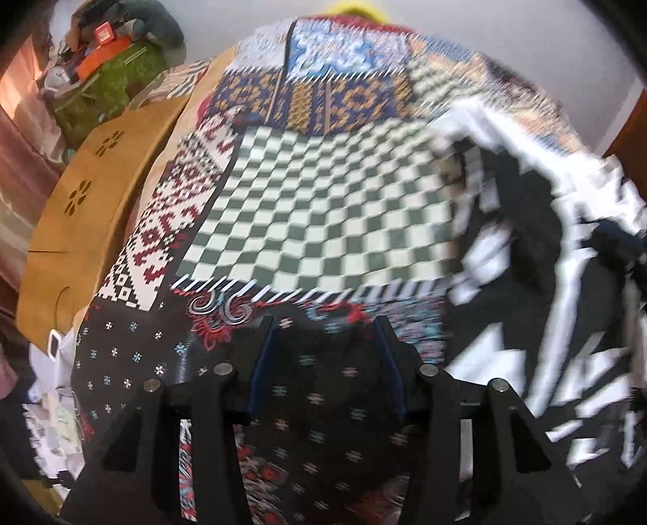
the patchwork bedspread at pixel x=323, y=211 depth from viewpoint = 8 inches.
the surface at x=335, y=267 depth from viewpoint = 6 inches.
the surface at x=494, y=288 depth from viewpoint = 4 inches.
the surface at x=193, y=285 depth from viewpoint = 6 inches.
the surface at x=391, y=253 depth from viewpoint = 6 inches.
